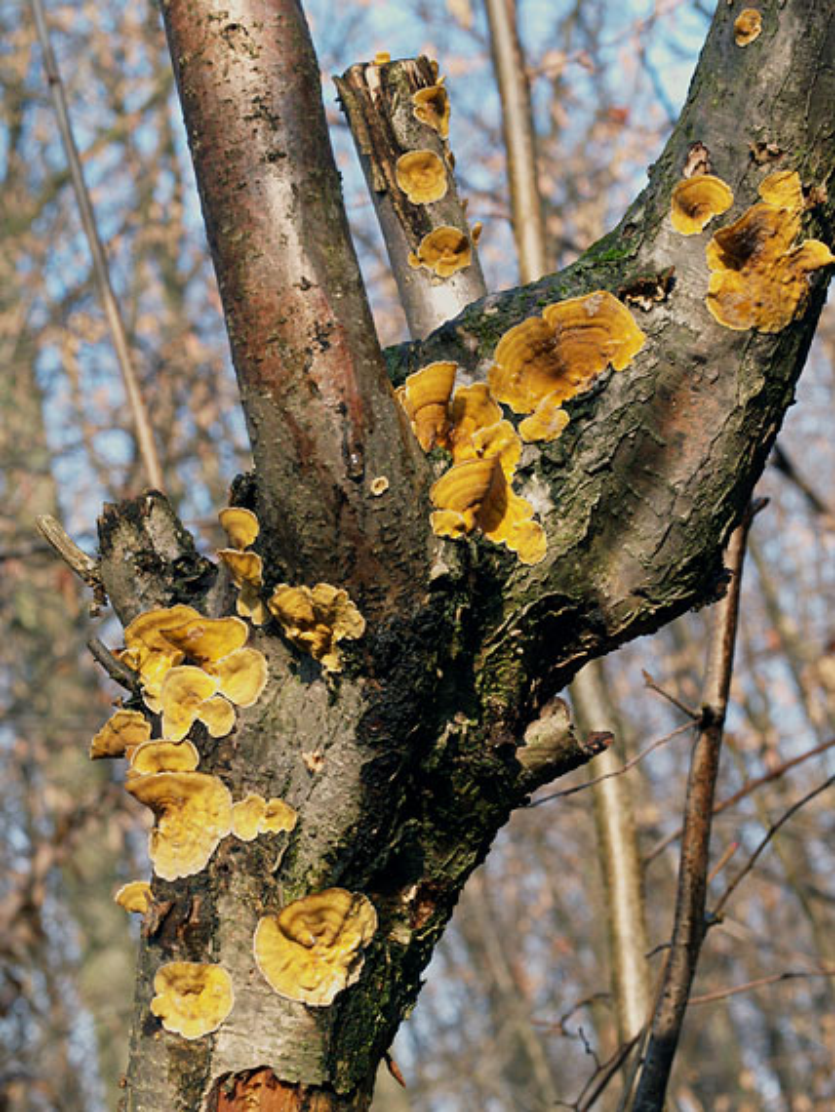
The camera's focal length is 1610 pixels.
Question: Quick question, how long is the fungus cap near (562, 350)? Answer in a sentence.
Answer: The real-world length of the fungus cap near (562, 350) comes to approximately 2.0 in.

Question: Before I go further, how long is the shelf fungus cluster near (527, 393)? Answer in a sentence.
Answer: The object referred to as the shelf fungus cluster near (527, 393) is roughly 3.6 in long.

Question: How far does the camera sit from the shelf fungus cluster near (527, 393)? Answer in a sentence.
Answer: The range from the camera to the shelf fungus cluster near (527, 393) is 20.0 in.

Question: what depth is the fungus cap near (562, 350) at
Answer in a sentence.
Answer: The distance from the camera to the fungus cap near (562, 350) is 19.9 in.

